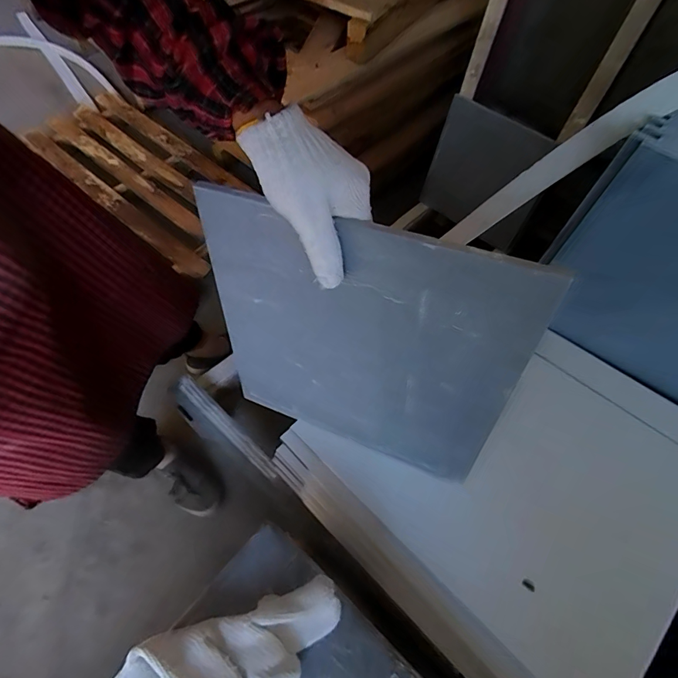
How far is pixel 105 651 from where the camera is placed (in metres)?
0.794

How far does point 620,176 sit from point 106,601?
1118 millimetres

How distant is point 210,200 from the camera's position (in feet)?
1.165

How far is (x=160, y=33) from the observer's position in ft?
0.921

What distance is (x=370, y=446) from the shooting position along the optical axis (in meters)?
0.509

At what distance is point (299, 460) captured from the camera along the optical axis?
0.520m

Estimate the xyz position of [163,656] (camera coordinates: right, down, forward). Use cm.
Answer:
(-12.4, 22.5, 29.1)

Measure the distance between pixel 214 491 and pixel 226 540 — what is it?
0.357 feet

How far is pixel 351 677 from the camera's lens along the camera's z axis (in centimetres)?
32.8

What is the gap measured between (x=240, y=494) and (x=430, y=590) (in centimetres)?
60.0

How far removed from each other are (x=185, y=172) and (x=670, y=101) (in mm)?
1422

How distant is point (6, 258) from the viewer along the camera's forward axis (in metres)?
0.393

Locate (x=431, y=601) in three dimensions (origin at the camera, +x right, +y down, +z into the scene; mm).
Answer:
(98, 276, 430)

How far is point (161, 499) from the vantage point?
36.70 inches

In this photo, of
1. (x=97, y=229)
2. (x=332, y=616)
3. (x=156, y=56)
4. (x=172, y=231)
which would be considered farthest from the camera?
(x=172, y=231)

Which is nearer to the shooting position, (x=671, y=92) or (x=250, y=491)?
(x=671, y=92)

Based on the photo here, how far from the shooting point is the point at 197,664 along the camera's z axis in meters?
0.293

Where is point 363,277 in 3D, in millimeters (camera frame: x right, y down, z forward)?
(21, -51, 337)

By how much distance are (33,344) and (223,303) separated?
21.2cm

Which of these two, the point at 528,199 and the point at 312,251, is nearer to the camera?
the point at 312,251

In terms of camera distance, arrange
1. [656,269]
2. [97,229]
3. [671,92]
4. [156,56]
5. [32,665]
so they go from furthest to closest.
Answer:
[32,665]
[97,229]
[656,269]
[671,92]
[156,56]

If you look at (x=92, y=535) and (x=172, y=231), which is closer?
(x=92, y=535)

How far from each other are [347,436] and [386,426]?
73mm
